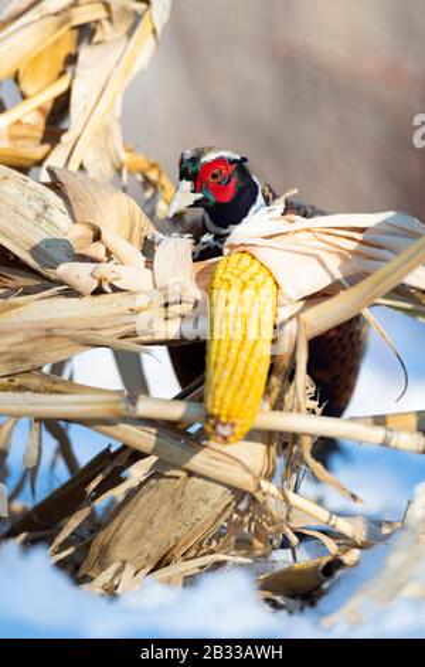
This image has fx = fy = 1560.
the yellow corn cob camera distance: 1.22 meters
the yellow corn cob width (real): 0.05 meters
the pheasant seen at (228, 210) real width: 0.19 meters
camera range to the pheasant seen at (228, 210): 1.43 meters
